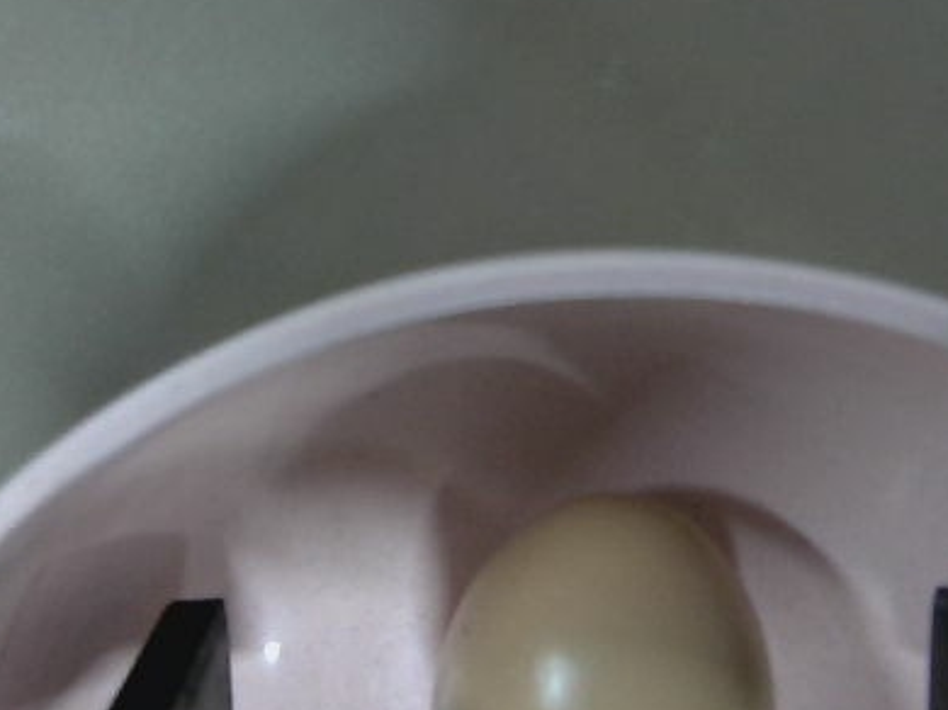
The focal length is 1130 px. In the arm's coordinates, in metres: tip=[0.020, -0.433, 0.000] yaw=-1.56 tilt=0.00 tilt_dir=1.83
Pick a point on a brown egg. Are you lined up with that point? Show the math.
Brown egg: pixel (604, 672)
Spot straight below the gripper: (570, 625)
Offset right in the picture ≈ 0.002 m
Offset up in the picture ≈ 0.007 m (measured in the arm's xy plane; from this camera angle, the point appears below the landing spot)
Picture right, in the arm's axes = (cos(yaw), sin(yaw)) = (cos(-1.56), sin(-1.56)) = (0.011, -1.000)
Picture up, in the arm's axes = (-sin(yaw), cos(yaw)) = (1.000, 0.011)
Move = offset right × picture right + offset up × picture up = 0.002 × (0.011, -1.000) + 0.007 × (1.000, 0.011) = (0.007, -0.002) m
Target = tip + move = (0.020, -0.433) + (0.007, -0.002) = (0.027, -0.435) m
Distance to move = √(0.007² + (-0.002)²) = 0.007 m
Lined up (within 0.02 m)? 0.007 < 0.02, so yes
